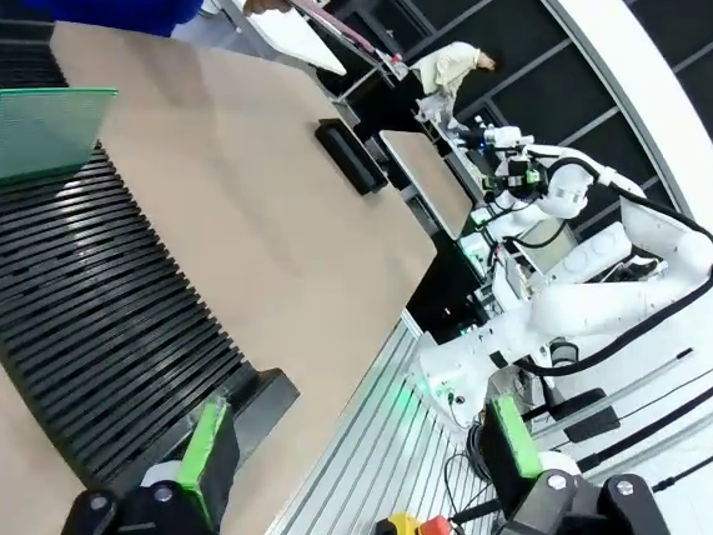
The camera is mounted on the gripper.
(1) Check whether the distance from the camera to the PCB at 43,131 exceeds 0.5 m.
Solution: Nope.
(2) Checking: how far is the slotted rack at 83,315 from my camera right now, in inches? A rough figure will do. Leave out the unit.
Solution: 11
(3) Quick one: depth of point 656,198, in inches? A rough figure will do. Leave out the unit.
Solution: 164
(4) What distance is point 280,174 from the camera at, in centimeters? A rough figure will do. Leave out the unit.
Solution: 67
